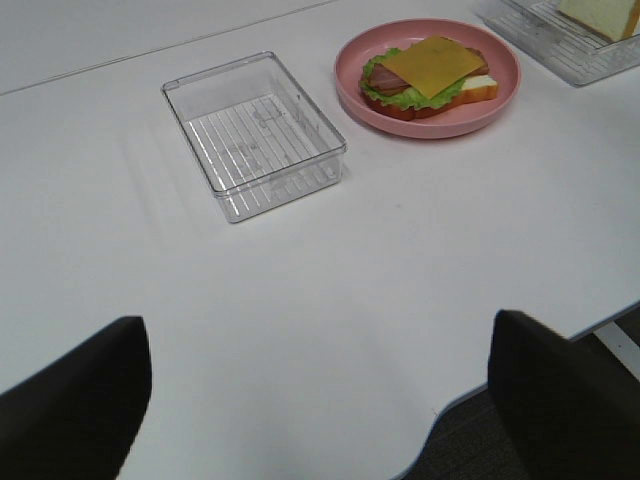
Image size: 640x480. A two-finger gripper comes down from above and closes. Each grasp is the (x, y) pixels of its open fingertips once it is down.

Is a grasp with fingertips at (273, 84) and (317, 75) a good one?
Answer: No

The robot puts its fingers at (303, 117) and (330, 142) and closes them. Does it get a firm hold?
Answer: No

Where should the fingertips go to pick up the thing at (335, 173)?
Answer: [[284, 124], [332, 115]]

